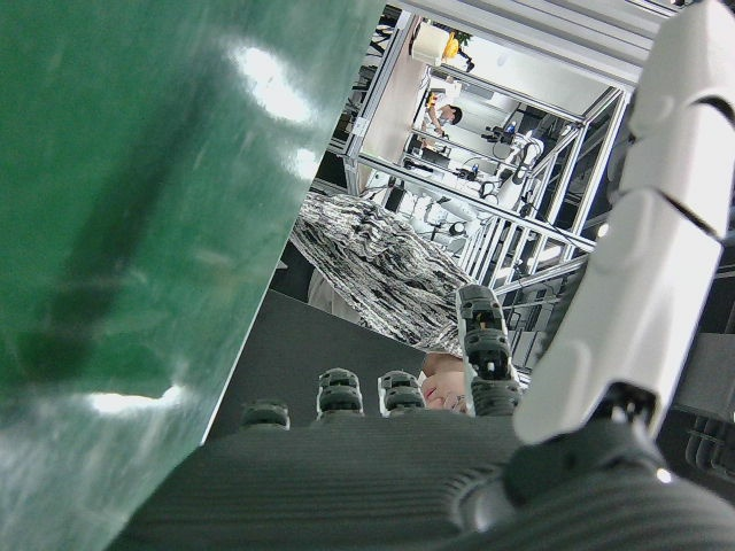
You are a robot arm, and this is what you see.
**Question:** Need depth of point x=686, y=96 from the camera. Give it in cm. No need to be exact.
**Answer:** About 8 cm

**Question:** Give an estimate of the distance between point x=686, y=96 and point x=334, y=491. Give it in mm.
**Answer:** About 79 mm

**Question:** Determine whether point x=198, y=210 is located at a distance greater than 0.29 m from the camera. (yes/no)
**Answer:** No

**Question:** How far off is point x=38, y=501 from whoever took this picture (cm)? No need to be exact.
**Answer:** About 13 cm

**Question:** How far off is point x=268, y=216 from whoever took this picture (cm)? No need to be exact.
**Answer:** About 23 cm

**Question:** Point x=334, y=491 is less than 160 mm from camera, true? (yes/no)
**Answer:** Yes

